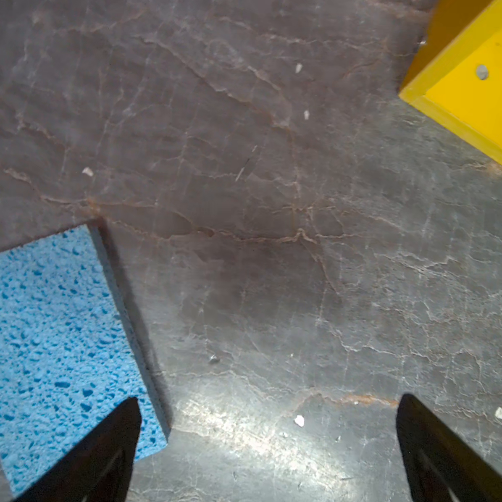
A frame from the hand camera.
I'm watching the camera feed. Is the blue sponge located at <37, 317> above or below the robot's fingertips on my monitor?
above

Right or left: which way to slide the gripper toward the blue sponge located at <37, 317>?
left

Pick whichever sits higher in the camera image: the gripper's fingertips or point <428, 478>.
the gripper's fingertips

